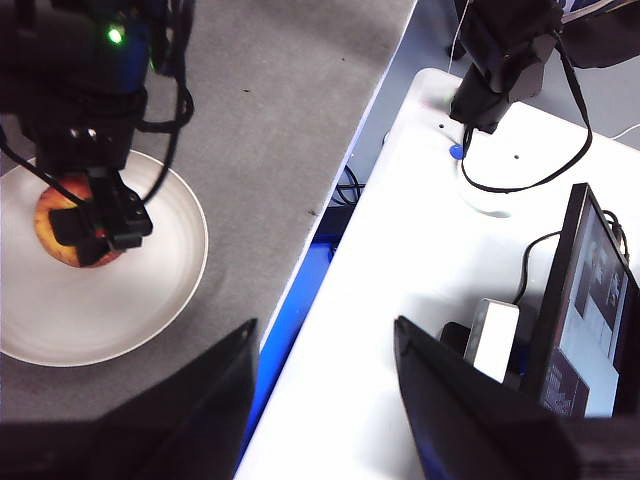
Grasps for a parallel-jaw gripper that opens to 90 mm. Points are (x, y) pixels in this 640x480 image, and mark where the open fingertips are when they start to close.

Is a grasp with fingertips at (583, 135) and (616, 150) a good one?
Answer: No

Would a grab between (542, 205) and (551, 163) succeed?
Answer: No

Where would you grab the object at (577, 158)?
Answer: [[557, 143], [593, 161]]

